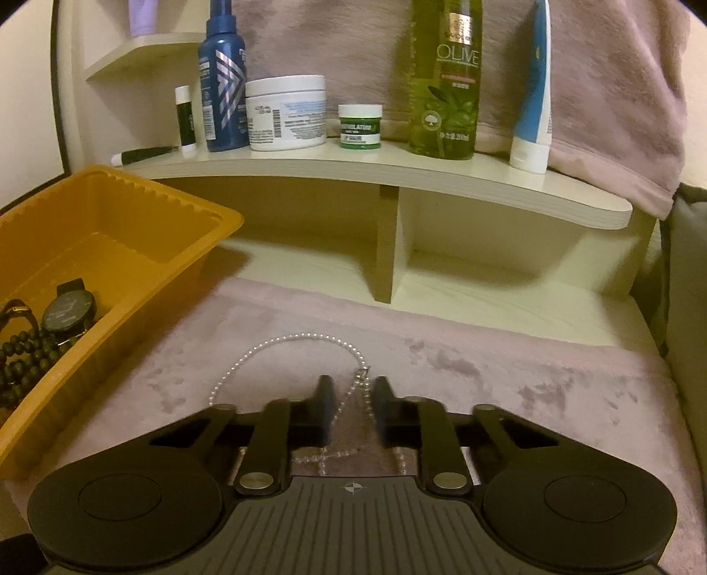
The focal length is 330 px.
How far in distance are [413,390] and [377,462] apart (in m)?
0.046

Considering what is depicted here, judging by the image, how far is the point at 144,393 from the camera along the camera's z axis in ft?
0.522

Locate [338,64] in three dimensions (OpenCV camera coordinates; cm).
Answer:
(-1.2, -19.1, 21.2)

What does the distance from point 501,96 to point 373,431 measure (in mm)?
235

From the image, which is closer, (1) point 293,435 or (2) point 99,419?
(1) point 293,435

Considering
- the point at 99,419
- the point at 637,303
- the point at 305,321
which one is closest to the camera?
the point at 99,419

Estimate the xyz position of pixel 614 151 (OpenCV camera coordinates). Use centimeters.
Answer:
(19.5, -11.4, 16.8)

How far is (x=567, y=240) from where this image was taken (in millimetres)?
239

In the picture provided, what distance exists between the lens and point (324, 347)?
0.193 m

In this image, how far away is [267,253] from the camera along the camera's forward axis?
299 millimetres

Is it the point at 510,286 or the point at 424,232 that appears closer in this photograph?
the point at 510,286

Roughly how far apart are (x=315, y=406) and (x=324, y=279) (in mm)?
177

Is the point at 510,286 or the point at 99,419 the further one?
the point at 510,286

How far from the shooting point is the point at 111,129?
0.261 metres

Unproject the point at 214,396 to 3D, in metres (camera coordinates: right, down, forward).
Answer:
(-0.075, 0.049, 0.162)

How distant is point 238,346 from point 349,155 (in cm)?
14.0

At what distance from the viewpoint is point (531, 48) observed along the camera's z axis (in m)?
0.154

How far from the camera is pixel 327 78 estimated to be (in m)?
0.221

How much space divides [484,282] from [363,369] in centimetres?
14.1

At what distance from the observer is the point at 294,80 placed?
7.49 inches

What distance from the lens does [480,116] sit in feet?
0.665

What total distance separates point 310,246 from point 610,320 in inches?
11.06

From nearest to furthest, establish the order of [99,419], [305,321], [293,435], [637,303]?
[293,435] → [99,419] → [305,321] → [637,303]
